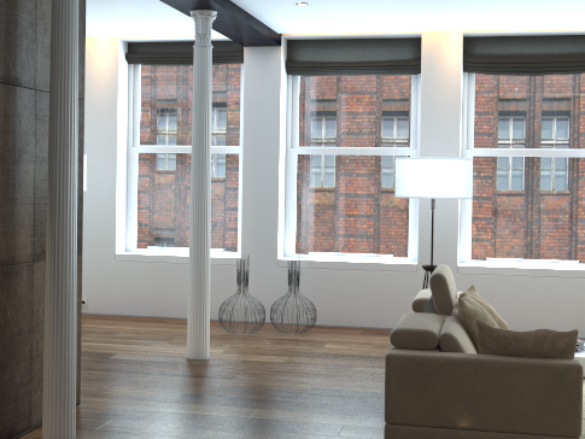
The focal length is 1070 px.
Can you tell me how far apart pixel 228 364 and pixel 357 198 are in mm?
3247

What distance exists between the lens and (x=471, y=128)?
36.5 ft

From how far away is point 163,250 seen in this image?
11745mm

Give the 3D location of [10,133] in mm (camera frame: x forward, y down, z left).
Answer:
(5826, -477, 1563)

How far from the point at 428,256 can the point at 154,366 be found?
352 cm

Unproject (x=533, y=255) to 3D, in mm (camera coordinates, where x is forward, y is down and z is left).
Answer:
(11034, 357, -2433)

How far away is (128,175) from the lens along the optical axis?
11.8 m

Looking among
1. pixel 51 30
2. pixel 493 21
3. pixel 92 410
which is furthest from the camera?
pixel 493 21

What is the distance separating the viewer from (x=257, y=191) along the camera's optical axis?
11.2 metres

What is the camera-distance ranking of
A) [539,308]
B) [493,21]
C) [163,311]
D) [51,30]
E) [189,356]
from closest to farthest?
[51,30], [189,356], [493,21], [539,308], [163,311]

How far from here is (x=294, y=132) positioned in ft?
37.6

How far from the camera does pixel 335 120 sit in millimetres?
11395

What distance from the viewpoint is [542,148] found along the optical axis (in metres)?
11.0

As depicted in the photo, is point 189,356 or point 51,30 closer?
point 51,30

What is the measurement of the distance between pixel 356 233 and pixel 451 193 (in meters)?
1.90

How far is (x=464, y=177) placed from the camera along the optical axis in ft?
31.9

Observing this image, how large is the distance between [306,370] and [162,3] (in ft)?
10.9

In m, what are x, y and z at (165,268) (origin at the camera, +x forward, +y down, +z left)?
(11.41, 0.52, 1.36)

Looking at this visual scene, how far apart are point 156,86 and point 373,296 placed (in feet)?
10.9

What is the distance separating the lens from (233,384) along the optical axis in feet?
25.8

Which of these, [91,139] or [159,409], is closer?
[159,409]

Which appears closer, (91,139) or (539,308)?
(539,308)

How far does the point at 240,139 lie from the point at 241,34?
1636mm
